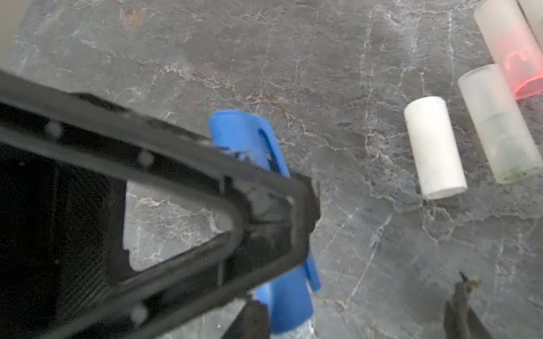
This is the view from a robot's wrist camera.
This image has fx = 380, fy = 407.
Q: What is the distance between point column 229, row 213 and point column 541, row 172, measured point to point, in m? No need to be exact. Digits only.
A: 0.11
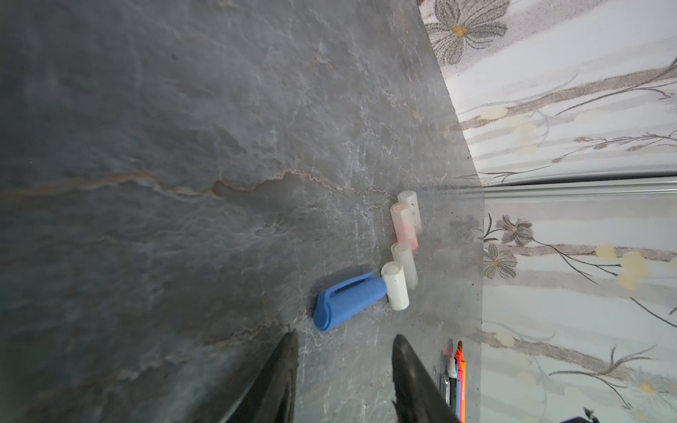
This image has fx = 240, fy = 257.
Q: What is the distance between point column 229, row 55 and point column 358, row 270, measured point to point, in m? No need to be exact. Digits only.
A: 0.12
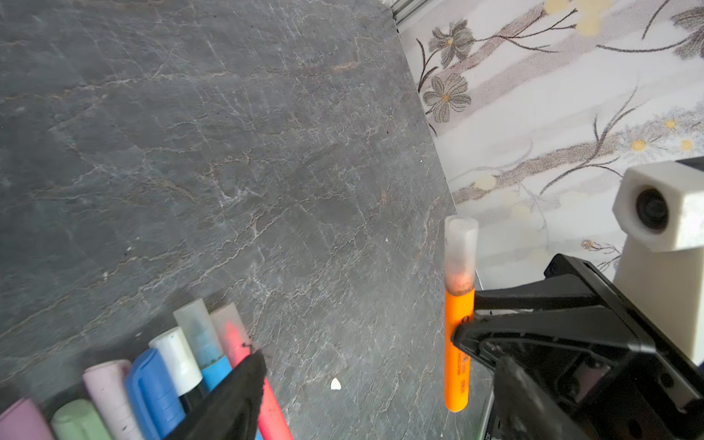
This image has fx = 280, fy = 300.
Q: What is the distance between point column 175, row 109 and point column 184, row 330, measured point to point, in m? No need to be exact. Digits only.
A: 0.14
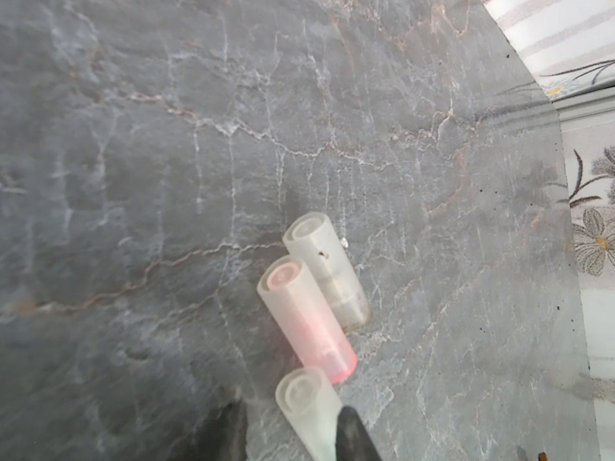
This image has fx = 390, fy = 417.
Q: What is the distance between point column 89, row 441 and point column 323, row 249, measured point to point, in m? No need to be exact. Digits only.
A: 0.07
